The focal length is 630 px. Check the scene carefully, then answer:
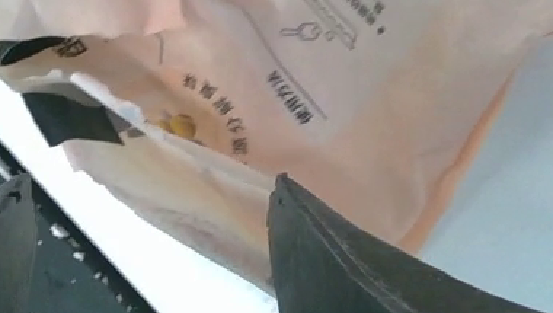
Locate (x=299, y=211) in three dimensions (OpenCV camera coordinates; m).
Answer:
(0.004, 0.010, 0.123)

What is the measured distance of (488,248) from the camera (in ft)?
0.639

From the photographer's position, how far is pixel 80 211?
20.9 cm

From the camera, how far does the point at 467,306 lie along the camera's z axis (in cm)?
8.3

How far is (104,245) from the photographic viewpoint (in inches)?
8.21

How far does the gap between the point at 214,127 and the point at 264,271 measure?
4.3cm

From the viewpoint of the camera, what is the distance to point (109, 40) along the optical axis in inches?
6.68

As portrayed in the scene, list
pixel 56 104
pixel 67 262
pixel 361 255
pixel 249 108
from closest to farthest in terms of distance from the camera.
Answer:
pixel 361 255, pixel 56 104, pixel 249 108, pixel 67 262

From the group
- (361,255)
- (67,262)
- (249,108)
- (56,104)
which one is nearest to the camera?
(361,255)

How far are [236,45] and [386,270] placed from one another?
10.5 cm

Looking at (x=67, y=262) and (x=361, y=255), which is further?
(x=67, y=262)

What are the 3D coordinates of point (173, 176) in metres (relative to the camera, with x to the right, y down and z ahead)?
(-0.027, 0.005, 0.165)

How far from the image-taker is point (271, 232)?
0.149m

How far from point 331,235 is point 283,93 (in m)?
0.082

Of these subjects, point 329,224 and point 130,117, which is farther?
point 130,117

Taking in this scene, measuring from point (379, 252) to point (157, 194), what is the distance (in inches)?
2.91

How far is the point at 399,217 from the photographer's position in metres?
0.187

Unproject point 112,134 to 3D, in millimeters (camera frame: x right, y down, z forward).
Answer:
(-44, -6, 166)

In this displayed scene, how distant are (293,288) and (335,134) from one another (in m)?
0.068

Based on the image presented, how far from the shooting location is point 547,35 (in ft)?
0.622

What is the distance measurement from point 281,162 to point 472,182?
2.17 inches

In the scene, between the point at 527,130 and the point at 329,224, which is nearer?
the point at 329,224

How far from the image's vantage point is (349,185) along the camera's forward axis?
186 millimetres
